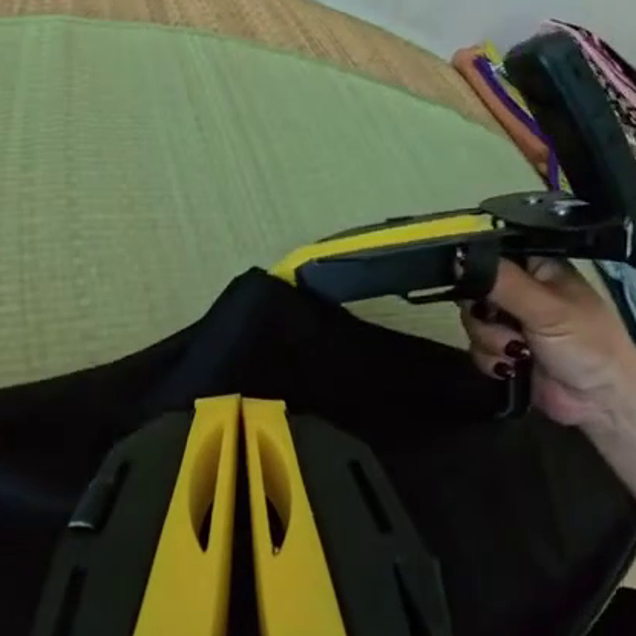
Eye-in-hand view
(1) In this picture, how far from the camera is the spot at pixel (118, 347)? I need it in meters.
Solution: 0.218 m.
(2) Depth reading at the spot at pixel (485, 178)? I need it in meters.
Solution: 0.601 m.
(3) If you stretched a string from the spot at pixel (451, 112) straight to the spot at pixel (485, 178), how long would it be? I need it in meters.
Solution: 0.159 m.
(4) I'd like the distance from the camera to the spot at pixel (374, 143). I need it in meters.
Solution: 0.477 m.
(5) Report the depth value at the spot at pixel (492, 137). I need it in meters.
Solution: 0.732 m.
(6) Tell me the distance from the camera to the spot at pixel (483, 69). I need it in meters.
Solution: 0.832 m.
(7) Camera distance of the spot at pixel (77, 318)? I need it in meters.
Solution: 0.213 m.
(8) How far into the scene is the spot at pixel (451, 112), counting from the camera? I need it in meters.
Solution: 0.679 m.
